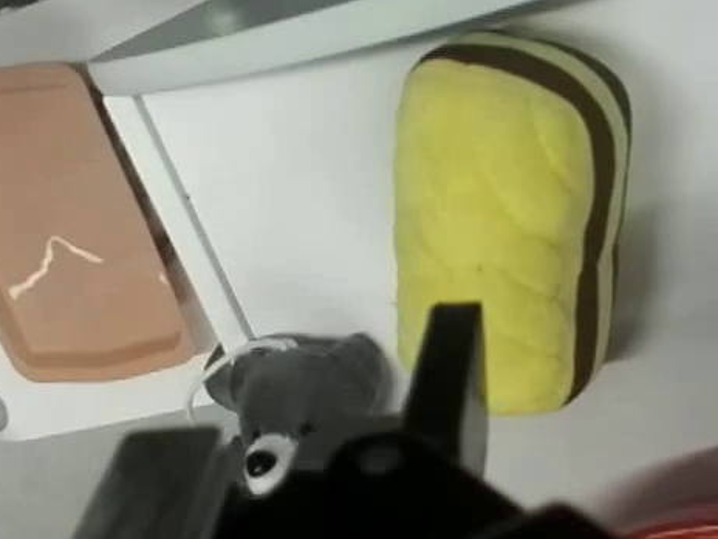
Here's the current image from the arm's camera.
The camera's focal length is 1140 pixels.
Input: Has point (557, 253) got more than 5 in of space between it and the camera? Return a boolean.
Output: true
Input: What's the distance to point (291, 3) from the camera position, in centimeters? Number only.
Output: 25.6
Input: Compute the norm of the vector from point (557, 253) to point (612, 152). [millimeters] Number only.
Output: 24
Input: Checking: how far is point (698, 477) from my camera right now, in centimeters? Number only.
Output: 30.3
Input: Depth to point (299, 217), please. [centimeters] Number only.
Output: 31.2
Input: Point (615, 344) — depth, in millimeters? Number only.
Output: 294
